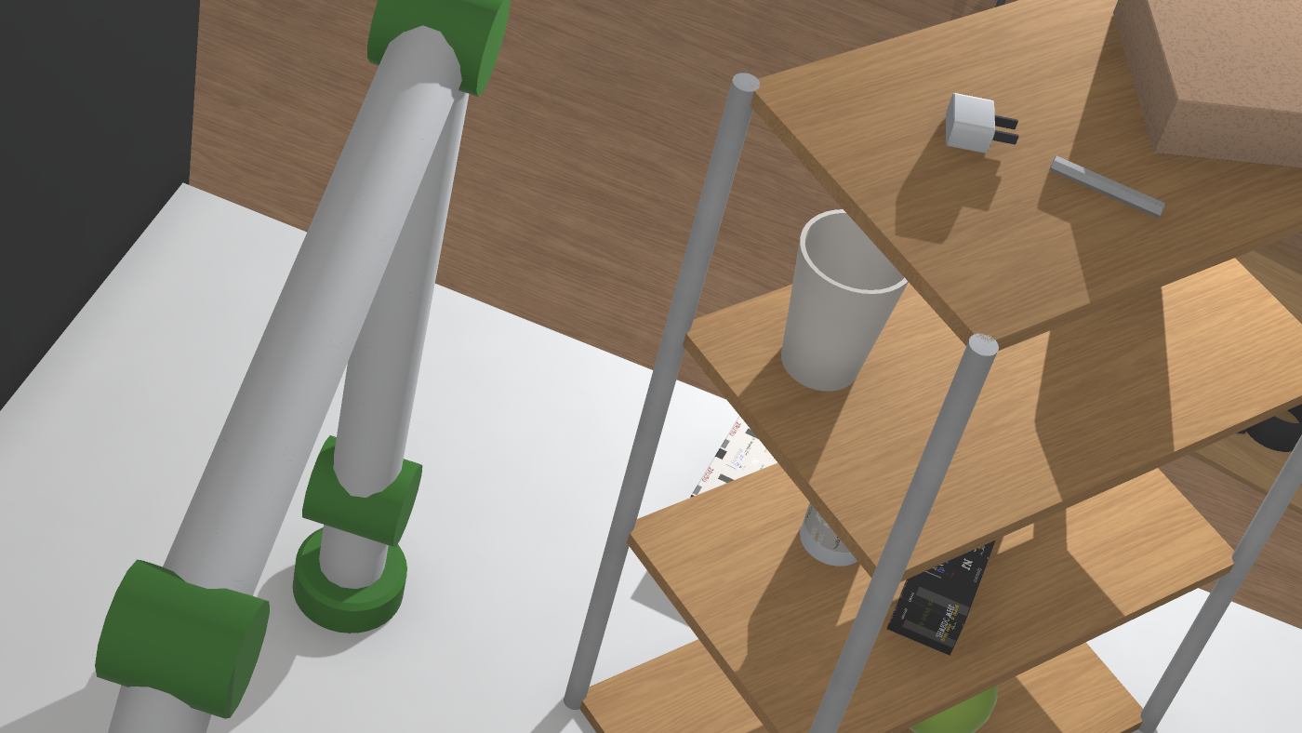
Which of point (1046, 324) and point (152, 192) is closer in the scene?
point (1046, 324)

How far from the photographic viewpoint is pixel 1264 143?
1.348 metres

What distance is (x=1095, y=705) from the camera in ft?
5.996

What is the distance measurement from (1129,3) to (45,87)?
0.759 metres

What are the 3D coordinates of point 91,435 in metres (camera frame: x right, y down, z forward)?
(-0.428, 0.053, 1.840)

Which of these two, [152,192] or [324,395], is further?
[152,192]

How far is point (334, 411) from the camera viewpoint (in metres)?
1.901

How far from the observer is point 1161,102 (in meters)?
1.344

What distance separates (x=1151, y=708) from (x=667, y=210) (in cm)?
156.3

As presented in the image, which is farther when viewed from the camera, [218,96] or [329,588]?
[218,96]

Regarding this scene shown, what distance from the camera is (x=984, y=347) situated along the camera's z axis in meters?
1.218

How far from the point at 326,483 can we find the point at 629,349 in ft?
4.650

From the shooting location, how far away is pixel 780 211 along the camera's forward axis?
3301 millimetres

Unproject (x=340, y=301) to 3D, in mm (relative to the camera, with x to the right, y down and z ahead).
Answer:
(-167, -35, 1290)

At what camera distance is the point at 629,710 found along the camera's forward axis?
1746mm

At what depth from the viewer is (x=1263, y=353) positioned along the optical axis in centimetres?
154.6

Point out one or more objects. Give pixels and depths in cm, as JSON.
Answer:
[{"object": "cup", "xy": [832, 310], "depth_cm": 139.1}]

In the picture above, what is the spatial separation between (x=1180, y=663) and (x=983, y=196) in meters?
0.603
